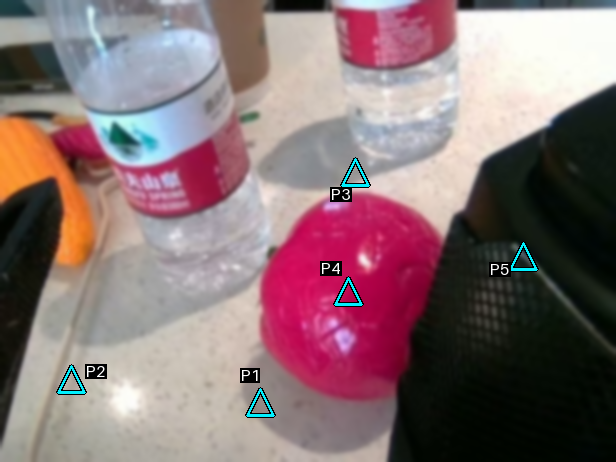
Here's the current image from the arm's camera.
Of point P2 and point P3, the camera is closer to point P2.
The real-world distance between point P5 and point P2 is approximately 10.2 inches.
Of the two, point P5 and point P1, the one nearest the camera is point P5.
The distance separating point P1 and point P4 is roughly 3.1 inches.
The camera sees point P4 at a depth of 8.1 inches.
